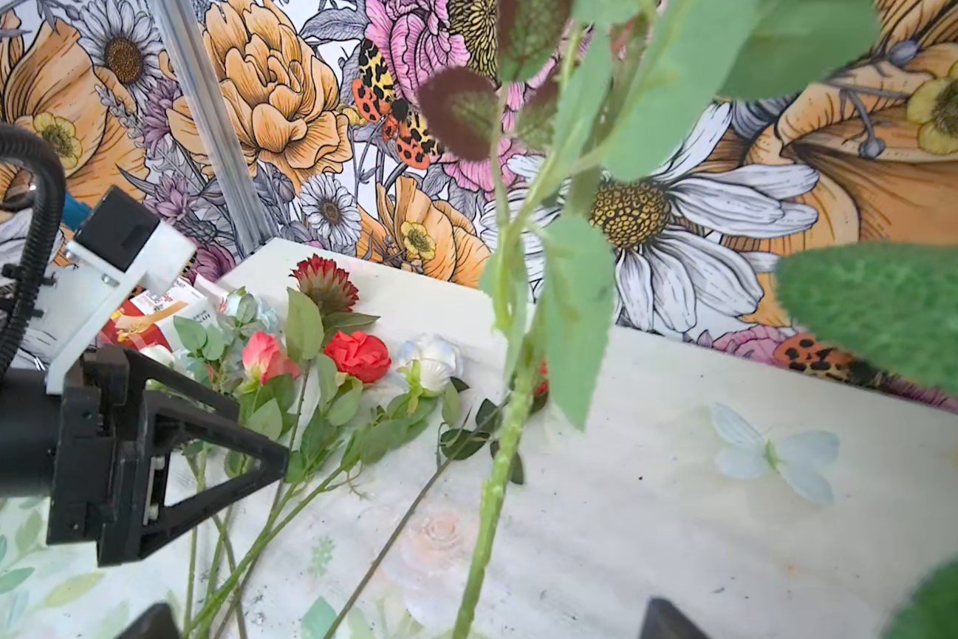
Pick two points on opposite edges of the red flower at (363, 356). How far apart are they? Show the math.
Physical span ≈ 7.2 cm
Endpoints: (332, 340), (389, 369)
Apparent span = √((389 - 332)² + (369 - 340)²) = 64 px
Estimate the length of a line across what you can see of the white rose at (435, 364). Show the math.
Physical span ≈ 6.0 cm
Endpoints: (410, 341), (450, 377)
Apparent span = √((450 - 410)² + (377 - 341)²) = 54 px
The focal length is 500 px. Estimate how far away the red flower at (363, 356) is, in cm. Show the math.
Distance = focal length · physical span / apparent span = 500 · 7.2 / 64 = 56.2 cm
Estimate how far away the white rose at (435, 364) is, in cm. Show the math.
Distance = focal length · physical span / apparent span = 500 · 6.0 / 54 = 55.6 cm
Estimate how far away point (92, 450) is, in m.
0.197
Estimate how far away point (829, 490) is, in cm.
42.8
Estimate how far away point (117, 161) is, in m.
0.692
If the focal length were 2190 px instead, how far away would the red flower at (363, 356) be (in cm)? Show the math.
Distance = focal length · physical span / apparent span = 2190 · 7.2 / 64 = 246.4 cm
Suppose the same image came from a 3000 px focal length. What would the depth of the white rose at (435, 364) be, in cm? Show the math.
Distance = focal length · physical span / apparent span = 3000 · 6.0 / 54 = 333.3 cm
